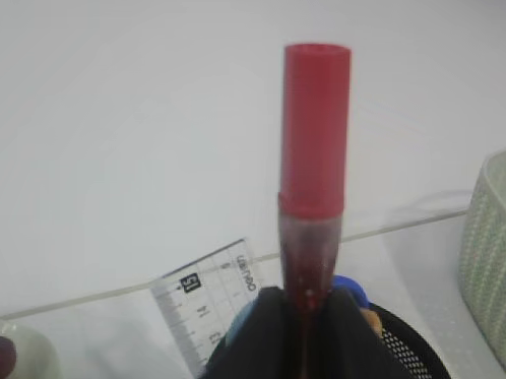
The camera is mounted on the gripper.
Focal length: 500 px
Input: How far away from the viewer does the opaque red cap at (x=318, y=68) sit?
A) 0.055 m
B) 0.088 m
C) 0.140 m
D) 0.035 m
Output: B) 0.088 m
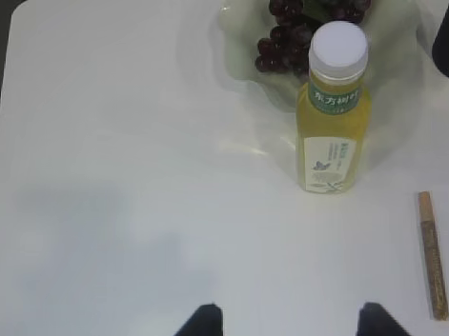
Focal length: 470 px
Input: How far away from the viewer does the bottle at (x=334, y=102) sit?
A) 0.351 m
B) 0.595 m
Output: A) 0.351 m
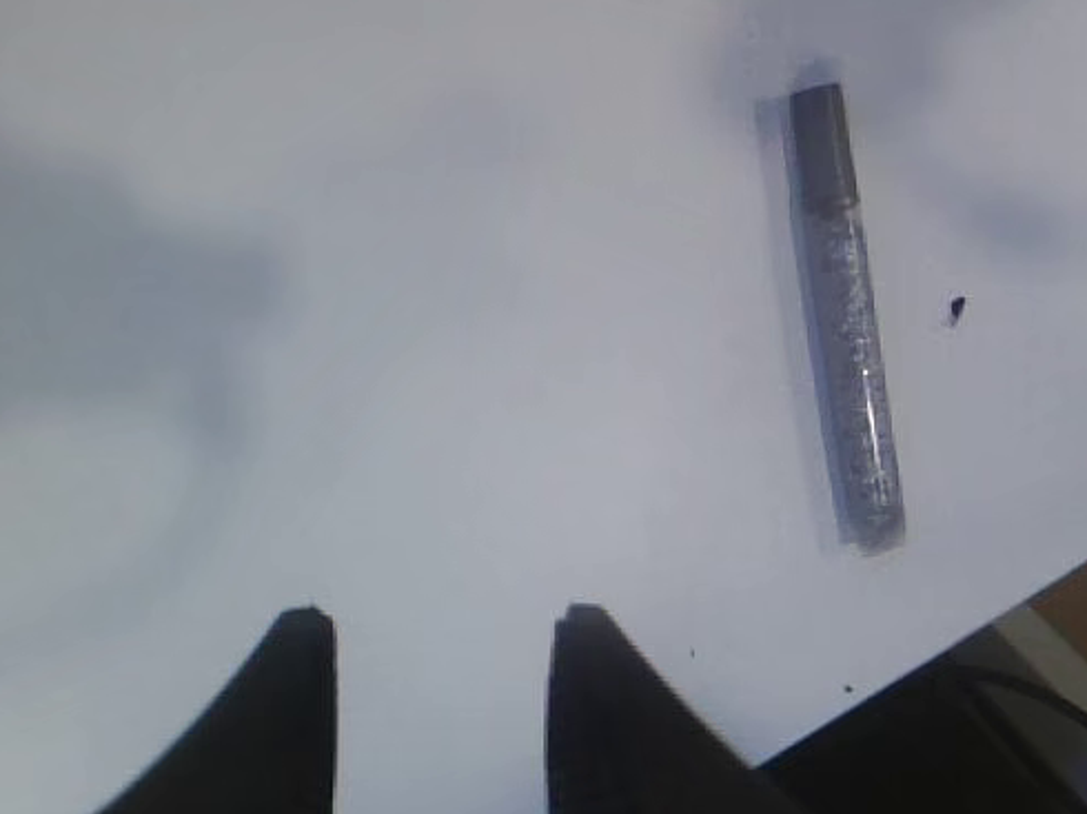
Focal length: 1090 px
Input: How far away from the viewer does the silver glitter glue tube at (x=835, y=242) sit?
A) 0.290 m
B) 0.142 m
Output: A) 0.290 m
